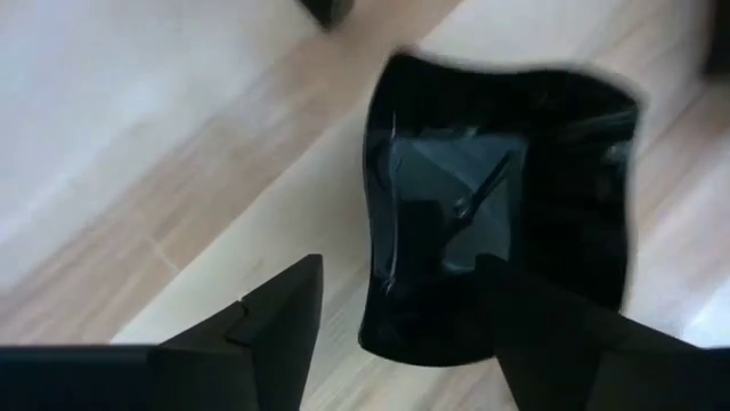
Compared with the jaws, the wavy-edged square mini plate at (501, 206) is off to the right.
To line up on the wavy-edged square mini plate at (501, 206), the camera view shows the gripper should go up.
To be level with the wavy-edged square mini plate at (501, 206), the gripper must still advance 0.9cm.
